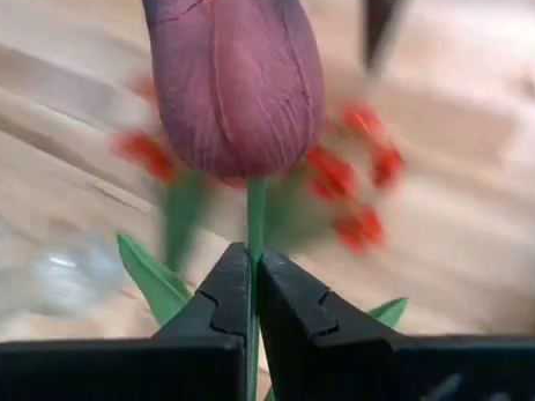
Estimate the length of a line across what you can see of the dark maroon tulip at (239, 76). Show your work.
Actual size ≈ 3.9 cm
Edges: (155, 88), (320, 65)
Size in pixels = √((320 - 155)² + (88 - 65)²) = 167 px
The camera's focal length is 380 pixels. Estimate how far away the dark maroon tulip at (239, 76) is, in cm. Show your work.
Distance = focal length · actual size / size in pixels = 380 · 3.9 / 167 = 8.9 cm
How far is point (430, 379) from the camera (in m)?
0.04
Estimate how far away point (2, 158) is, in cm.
40.5
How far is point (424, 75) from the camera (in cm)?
26.9
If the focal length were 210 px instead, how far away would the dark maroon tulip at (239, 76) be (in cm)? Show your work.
Distance = focal length · actual size / size in pixels = 210 · 3.9 / 167 = 4.9 cm
